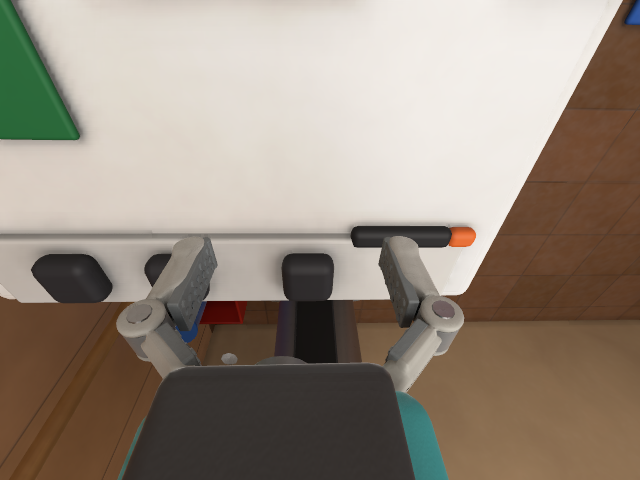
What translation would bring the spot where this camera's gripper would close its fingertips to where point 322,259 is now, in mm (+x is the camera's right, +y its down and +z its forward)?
(12, 16, 171)

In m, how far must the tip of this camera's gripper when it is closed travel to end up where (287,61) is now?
0.15

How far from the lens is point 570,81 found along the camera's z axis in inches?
8.55

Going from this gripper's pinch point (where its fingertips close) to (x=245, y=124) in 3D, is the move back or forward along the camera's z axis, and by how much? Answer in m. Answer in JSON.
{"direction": "forward", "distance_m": 0.107}

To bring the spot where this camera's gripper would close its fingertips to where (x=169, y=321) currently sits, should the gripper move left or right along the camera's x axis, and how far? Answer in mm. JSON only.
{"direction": "left", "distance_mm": 38}

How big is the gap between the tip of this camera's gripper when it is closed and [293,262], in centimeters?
17.0

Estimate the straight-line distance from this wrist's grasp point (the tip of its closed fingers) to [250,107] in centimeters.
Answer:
15.3

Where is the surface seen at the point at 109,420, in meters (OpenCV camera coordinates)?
(-0.655, 0.562, 0.874)

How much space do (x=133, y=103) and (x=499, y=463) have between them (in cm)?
186.2

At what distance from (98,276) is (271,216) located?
19.7 centimetres

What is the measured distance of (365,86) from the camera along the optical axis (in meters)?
0.21

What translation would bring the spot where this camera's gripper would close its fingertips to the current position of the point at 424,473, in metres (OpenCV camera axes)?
(0.026, 0.034, -0.074)

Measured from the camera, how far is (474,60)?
203 mm

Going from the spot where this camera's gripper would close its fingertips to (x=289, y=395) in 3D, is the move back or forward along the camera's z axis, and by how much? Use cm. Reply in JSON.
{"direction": "back", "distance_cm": 8.5}

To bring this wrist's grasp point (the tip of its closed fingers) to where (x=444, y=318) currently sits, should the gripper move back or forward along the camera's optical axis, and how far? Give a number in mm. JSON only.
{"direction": "back", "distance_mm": 36}

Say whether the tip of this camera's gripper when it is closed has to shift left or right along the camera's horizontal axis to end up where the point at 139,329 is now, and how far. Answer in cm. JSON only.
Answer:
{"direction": "left", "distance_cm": 4.2}

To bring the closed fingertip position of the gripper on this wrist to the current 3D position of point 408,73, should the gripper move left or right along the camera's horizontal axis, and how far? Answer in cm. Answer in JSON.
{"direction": "right", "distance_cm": 7.4}

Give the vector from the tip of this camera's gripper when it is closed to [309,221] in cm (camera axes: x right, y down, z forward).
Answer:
(-0.2, -2.3, 17.0)

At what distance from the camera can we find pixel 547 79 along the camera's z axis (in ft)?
0.70

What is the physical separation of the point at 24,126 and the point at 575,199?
1784 mm
